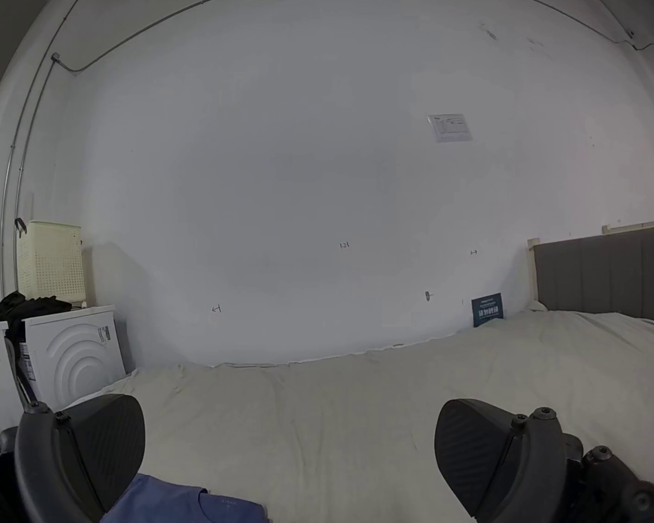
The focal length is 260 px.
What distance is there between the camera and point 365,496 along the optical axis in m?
0.291

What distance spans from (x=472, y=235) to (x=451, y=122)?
596 millimetres

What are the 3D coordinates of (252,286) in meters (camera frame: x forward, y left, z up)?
(1.170, 0.341, -0.117)

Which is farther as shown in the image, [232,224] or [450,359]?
[232,224]

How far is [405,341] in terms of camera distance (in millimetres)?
1135

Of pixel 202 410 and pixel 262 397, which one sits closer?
pixel 202 410

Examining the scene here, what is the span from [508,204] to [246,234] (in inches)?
52.15

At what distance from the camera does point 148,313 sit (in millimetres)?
1187

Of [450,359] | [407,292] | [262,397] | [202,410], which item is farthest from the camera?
[407,292]

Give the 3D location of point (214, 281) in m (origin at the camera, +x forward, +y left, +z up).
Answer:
(1.178, 0.536, -0.094)

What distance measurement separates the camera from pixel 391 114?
1.183 meters

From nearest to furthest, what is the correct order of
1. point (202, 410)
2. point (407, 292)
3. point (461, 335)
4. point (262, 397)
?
point (202, 410), point (262, 397), point (461, 335), point (407, 292)

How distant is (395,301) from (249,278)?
67.3 centimetres

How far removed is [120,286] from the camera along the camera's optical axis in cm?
119.9

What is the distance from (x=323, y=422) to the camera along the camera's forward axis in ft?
1.753

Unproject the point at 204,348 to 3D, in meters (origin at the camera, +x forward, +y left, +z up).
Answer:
(1.166, 0.604, -0.436)

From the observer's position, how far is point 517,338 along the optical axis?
77.2 cm

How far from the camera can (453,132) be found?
117.4 cm

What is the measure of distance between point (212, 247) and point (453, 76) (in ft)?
5.385

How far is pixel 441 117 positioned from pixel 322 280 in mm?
1048

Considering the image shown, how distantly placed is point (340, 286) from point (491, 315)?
77.0 cm

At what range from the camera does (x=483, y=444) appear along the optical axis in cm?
5.6

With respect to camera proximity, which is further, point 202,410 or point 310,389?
point 310,389
